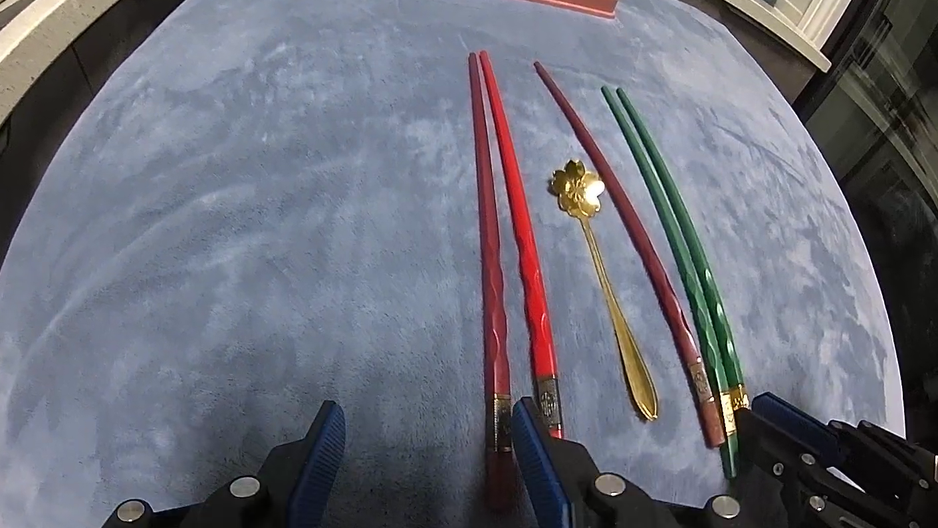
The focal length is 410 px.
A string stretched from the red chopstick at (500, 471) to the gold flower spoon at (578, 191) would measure 12 cm.
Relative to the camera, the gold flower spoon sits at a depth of 17 cm.
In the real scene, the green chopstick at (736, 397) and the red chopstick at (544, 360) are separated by 10 cm, point to point.
